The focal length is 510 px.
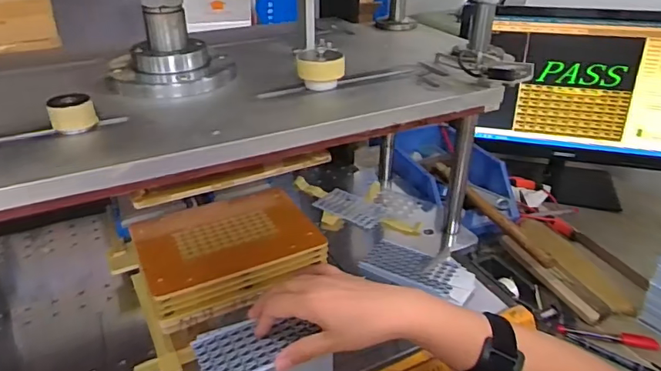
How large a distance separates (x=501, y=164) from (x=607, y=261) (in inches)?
9.05

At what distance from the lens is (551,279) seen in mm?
738

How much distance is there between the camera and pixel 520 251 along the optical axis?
2.491 ft

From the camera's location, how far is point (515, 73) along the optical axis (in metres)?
0.466

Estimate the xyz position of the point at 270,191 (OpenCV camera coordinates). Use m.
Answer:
(-0.082, 0.008, 0.685)

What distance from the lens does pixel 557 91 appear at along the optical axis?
3.056 ft

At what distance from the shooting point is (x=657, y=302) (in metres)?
0.676

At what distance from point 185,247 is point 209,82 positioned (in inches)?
7.34

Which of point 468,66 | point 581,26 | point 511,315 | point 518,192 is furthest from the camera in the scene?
point 518,192

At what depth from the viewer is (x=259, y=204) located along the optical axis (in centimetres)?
65.2

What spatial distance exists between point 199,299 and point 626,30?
0.813m

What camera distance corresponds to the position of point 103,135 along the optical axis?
0.429m

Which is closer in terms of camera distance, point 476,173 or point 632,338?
point 632,338

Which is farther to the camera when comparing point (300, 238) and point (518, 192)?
point (518, 192)

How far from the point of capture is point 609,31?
86.0cm

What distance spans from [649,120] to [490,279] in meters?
0.524

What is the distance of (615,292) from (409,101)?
1.586 ft

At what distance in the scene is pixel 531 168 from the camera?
3.486 ft

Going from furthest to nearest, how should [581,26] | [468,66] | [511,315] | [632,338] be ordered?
[581,26] → [632,338] → [511,315] → [468,66]

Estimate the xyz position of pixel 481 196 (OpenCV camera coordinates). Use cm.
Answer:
(25.4, 1.9, 85.1)

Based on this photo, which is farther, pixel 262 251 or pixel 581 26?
pixel 581 26

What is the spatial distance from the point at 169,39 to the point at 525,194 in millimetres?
708

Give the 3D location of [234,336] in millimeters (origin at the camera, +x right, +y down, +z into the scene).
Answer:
(-92, 145, 483)
